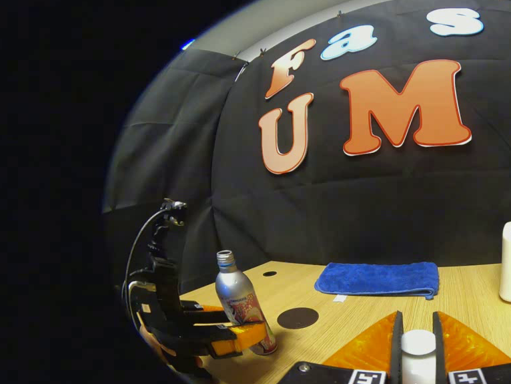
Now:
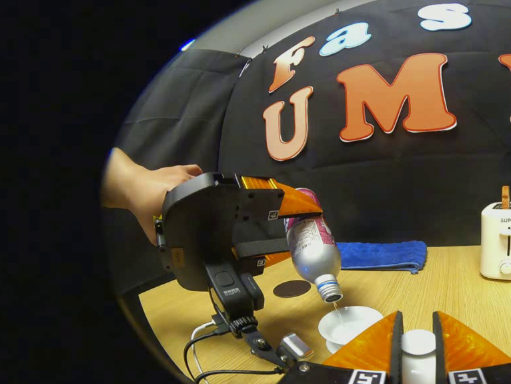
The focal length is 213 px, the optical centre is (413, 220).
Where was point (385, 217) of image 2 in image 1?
[393, 236]
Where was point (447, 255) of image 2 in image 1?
[461, 278]
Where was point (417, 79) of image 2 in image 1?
[429, 88]
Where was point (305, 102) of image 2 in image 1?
[305, 110]
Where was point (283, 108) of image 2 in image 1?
[281, 116]
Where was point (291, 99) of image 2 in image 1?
[290, 106]
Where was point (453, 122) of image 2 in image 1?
[467, 136]
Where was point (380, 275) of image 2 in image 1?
[393, 301]
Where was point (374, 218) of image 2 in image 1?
[381, 237]
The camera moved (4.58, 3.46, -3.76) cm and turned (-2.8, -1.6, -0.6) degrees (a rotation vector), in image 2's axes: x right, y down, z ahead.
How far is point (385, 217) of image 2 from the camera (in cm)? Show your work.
In image 1: (393, 236)
Lens distortion: small
Corrected for the turn = (393, 236) rotated by (2.8, 1.6, 0.6) degrees = (399, 225)
Shift in x = 399 − 385 = 14 px
Pixels from centre = 399 − 413 = -14 px
Depth = (focal length × move right − pixels from centre × move ahead) ÷ shift = (213 × 4.58 − (-14) × (-3.76)) ÷ 14 = (975.54 − 52.64) ÷ 14 = 922.9 ÷ 14 = 65.9 cm
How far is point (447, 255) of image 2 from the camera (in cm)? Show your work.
In image 1: (461, 278)
Lens distortion: too large to triangulate
Depth by eye ≈ 59.2 cm
